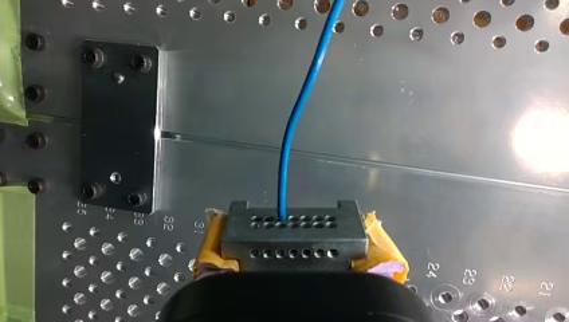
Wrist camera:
Q1. What's the distance to pixel [106, 298] from the camera position in millimeters? Tell me briefly.
A1. Close to 272 millimetres.

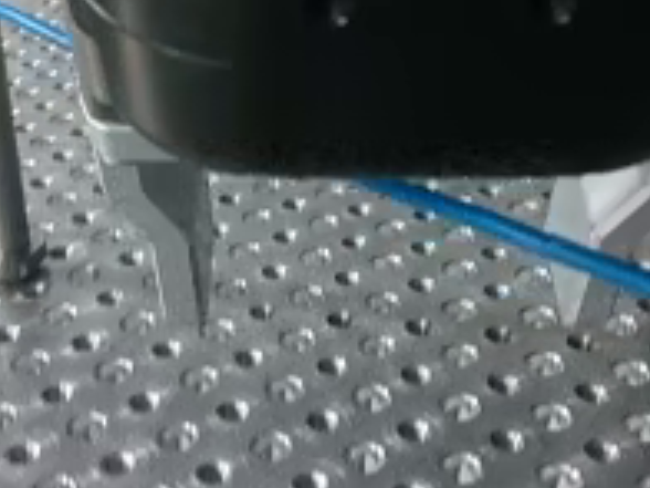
Q2. What's the distance to pixel [44, 376] from the camera position in millimeters? Tell me briefly.
A2. Close to 231 millimetres.

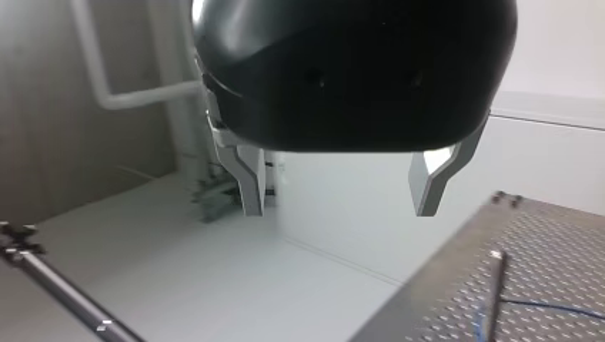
Q3. What's the distance to pixel [558, 100] from the camera position in millimeters? Tell me briefly.
A3. Close to 1086 millimetres.

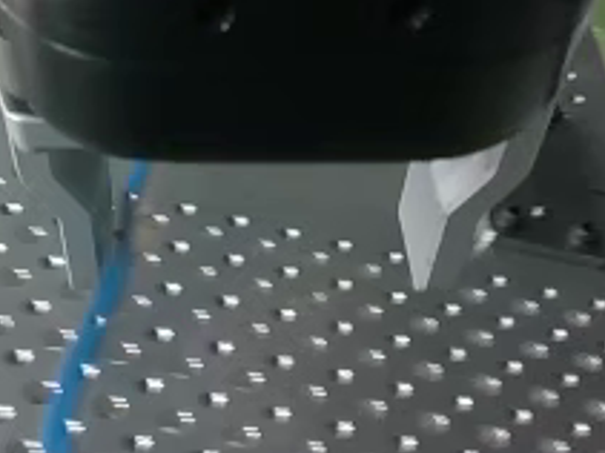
Q4. What's the distance to pixel [159, 359] from the camera position in millimeters? Tell me briefly.
A4. Close to 265 millimetres.

